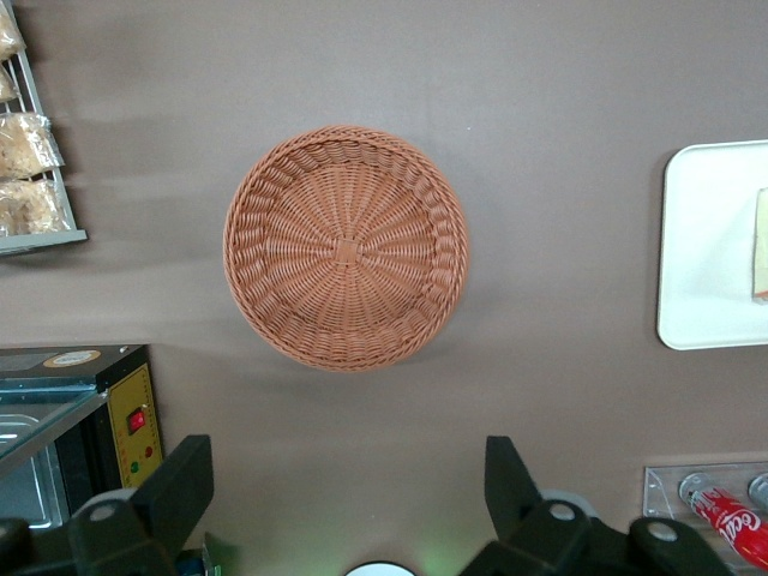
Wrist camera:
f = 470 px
Input: Poking the tray seen at [708, 309] so it moves away from the image's vertical centre line: left or right side?
A. left
B. right
Output: A
Input: After exchanging the two side halves of this picture, would the right half contain the tray seen at [708, 309]?
A. yes
B. no
Output: B
